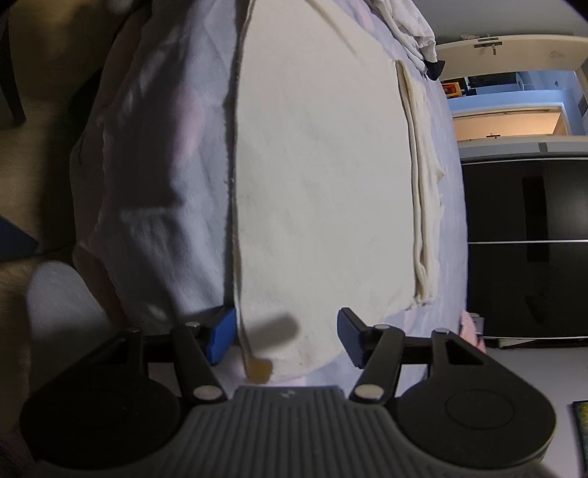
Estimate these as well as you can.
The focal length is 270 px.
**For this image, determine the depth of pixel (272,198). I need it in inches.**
6.2 in

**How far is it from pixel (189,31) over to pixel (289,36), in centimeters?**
8.1 cm

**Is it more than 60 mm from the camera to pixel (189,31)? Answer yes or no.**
yes

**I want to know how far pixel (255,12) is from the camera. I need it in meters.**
0.135 m

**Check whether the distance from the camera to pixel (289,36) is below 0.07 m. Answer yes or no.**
no

